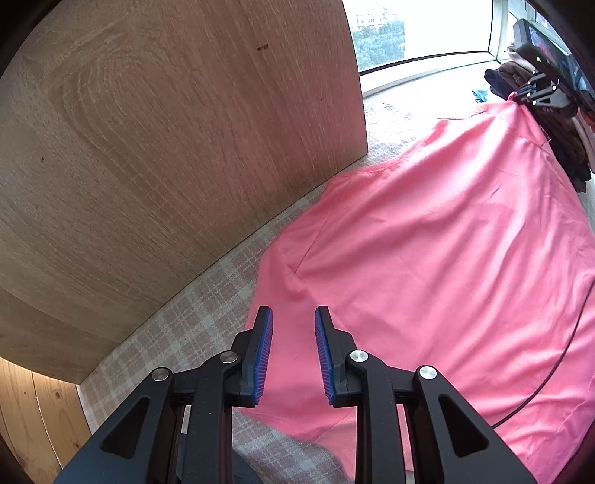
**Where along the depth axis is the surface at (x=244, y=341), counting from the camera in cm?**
about 8.8 centimeters

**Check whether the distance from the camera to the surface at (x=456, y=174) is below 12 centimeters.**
no

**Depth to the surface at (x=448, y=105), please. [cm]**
about 23.4 centimeters

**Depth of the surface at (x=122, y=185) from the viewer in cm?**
about 12.3 centimeters

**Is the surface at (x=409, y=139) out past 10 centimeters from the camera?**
yes

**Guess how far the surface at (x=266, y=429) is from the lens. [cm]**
about 14.1 centimeters

